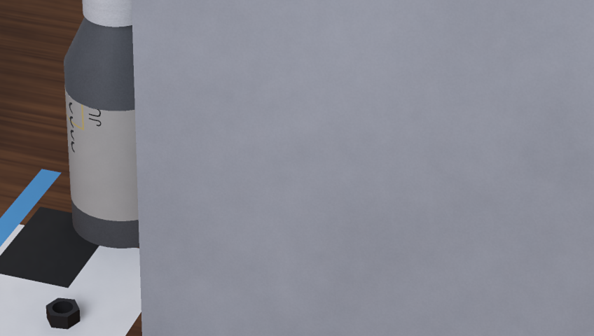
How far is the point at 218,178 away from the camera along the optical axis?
641mm

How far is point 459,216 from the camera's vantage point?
23.99 inches

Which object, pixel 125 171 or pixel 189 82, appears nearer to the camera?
pixel 189 82

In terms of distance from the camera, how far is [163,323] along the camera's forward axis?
26.98 inches

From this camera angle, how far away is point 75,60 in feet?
2.538

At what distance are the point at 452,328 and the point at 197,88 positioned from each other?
0.124 metres

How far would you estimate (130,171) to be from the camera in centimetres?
79.0

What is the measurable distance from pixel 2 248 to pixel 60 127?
0.110m

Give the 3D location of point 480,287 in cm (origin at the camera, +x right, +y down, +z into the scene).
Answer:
(6.4, 4.2, 62.1)

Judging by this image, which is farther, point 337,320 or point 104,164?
point 104,164

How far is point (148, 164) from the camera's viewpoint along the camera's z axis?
65.0 cm

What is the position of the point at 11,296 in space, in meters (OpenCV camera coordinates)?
(-0.125, 0.056, 0.778)

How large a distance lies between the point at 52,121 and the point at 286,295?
0.288 m

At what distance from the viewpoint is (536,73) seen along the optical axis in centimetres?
57.1

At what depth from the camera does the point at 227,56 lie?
613mm

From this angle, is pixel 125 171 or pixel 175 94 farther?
pixel 125 171

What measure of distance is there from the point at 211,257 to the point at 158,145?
48mm
